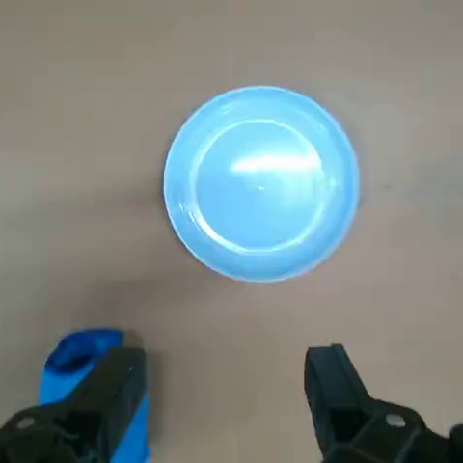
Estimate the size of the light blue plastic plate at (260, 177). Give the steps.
Actual span ≈ 19.6 cm
Opposite edges: (261, 87), (261, 281)
Span in the image = 281 − 87 = 194 px
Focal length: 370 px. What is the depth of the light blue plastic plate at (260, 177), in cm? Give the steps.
Distance from the camera = focal length × actual span ÷ span in the image = 370 × 19.6 ÷ 194 = 37.4 cm
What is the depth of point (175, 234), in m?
0.401
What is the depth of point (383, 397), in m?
0.454
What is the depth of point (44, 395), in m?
0.369
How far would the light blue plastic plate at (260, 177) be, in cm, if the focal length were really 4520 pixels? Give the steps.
Distance from the camera = focal length × actual span ÷ span in the image = 4520 × 19.6 ÷ 194 = 456.7 cm
